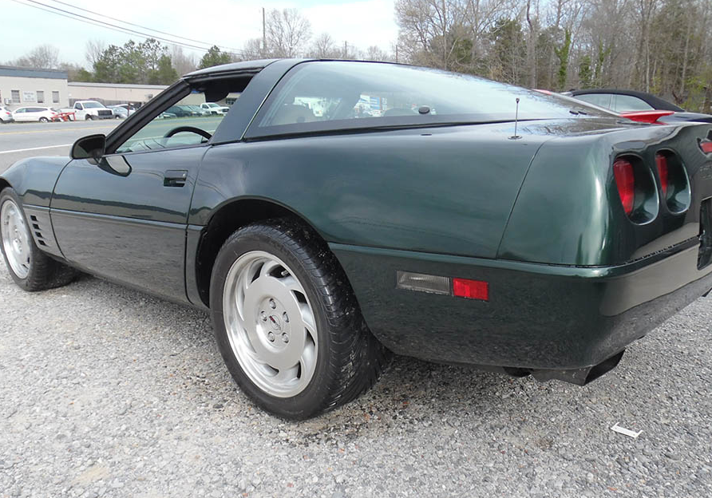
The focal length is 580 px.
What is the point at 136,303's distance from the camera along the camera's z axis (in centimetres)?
349

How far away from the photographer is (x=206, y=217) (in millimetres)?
2246

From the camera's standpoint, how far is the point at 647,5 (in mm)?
30170

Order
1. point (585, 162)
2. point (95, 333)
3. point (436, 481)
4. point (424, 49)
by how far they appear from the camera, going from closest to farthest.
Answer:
1. point (585, 162)
2. point (436, 481)
3. point (95, 333)
4. point (424, 49)

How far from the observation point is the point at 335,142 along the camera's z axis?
6.38 ft

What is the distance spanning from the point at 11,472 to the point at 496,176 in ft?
5.72

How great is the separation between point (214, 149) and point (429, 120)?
0.88 metres

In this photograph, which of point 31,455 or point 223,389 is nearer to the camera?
point 31,455

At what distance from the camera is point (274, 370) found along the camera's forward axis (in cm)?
226

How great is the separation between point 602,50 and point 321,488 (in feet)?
121

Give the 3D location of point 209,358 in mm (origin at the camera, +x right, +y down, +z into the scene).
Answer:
(-677, 508, 2710)

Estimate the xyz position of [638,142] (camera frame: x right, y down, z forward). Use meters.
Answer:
(0.77, -0.29, 1.56)

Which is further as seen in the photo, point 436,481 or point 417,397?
point 417,397

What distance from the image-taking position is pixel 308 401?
199 centimetres

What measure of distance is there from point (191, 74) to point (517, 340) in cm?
198

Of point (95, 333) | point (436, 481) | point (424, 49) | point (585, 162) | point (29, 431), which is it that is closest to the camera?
point (585, 162)

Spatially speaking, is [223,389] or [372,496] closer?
[372,496]

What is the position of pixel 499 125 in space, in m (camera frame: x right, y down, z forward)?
(0.47, -0.40, 1.88)

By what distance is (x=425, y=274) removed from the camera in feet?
5.45

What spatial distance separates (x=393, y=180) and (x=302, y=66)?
0.97m

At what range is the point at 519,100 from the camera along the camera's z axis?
2.35m

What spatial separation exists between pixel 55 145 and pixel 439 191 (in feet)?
62.6

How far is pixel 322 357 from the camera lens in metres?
1.92
